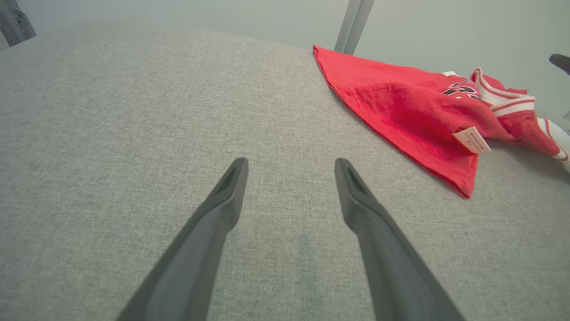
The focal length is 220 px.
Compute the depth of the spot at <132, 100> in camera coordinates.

~198 mm

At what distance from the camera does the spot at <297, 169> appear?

~178 mm

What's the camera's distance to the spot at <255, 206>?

~151 mm

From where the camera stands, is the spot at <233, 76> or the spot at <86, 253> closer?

the spot at <86, 253>

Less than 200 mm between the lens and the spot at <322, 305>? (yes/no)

yes

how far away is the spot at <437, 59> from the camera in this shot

~701 mm

